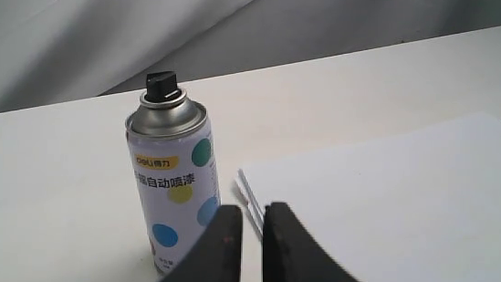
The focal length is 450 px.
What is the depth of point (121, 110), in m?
0.634
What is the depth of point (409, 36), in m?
1.170
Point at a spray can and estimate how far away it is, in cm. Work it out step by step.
Position in the image: (169, 135)
Opposite edges: (136, 178), (214, 161)
Span in pixels = √((214 - 136)² + (178 - 161)²) = 80 px
True span ≈ 5.7 cm
Depth = focal length × true span / span in pixels = 450 × 5.7 / 80 = 32.1 cm
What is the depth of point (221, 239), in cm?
9.9
